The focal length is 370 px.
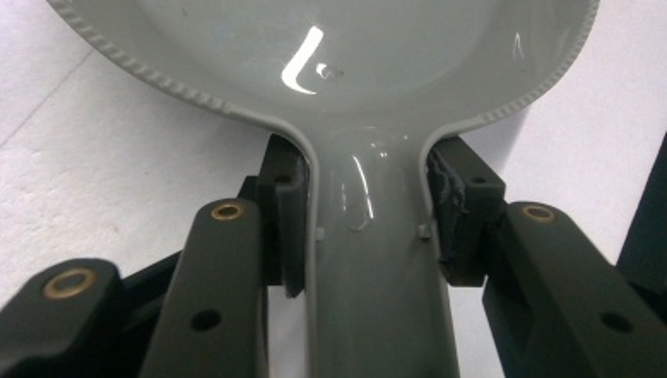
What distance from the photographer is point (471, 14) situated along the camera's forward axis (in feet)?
0.427

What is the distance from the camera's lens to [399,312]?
0.264ft

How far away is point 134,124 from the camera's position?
0.402ft

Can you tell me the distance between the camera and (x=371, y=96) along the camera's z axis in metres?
0.116

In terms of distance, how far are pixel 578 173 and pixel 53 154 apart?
18.5cm

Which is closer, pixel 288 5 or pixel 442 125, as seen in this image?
pixel 442 125

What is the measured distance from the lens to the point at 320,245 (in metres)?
0.087

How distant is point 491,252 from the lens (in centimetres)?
8.0

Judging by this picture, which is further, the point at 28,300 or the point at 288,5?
the point at 288,5

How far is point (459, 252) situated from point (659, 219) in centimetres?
11.9

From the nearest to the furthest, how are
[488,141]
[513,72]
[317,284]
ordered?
[317,284], [513,72], [488,141]

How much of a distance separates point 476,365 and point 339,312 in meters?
0.068

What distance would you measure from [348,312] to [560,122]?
0.397ft

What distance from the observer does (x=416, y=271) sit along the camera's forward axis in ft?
0.276

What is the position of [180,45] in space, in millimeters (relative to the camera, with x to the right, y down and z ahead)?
(-44, -42, 108)

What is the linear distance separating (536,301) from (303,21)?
0.334 ft

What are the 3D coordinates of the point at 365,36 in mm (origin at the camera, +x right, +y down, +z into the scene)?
(10, -49, 121)

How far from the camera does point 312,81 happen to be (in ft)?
0.374

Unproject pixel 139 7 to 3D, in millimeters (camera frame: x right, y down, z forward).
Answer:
(-56, -52, 108)

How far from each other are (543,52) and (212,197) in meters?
0.112

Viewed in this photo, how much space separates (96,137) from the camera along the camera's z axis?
0.119m

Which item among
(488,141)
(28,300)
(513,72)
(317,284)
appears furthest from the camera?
(488,141)

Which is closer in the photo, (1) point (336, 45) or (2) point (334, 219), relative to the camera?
(2) point (334, 219)
